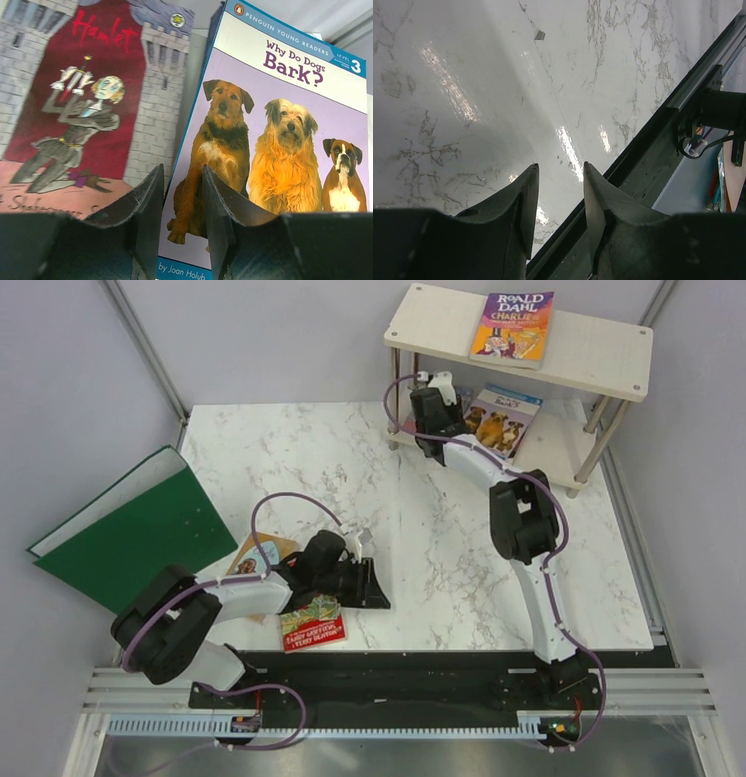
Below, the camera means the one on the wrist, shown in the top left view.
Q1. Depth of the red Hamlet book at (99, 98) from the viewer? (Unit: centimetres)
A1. Depth: 15.8 centimetres.

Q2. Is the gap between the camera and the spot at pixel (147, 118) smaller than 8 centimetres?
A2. no

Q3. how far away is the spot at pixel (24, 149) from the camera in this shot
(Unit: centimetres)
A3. Somewhere near 13.5 centimetres.

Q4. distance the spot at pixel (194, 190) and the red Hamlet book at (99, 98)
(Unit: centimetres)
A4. roughly 9.0 centimetres

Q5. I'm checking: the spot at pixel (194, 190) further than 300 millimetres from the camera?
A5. no

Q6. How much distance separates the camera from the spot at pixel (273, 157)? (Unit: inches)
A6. Depth: 7.1 inches.

